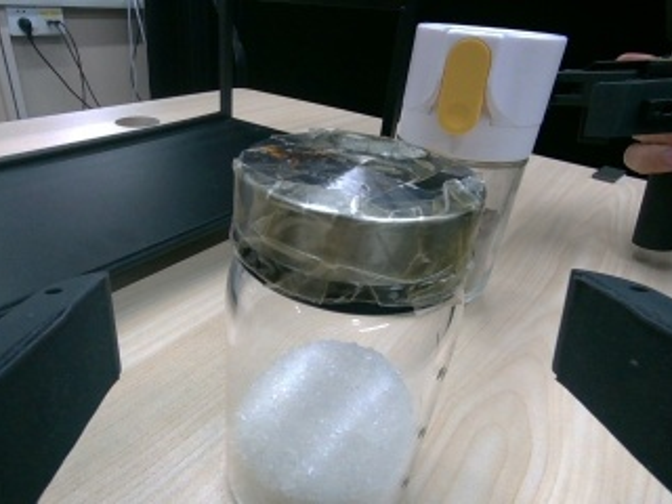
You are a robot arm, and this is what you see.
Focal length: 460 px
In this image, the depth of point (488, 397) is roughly 19.8 centimeters.
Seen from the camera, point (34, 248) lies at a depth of 24.5 centimeters.
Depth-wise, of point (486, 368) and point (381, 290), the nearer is point (381, 290).
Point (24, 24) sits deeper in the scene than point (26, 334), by 123.4 centimeters.
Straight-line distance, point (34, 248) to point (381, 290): 23.8 centimeters.
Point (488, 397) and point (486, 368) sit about 1.8 centimeters from each other.
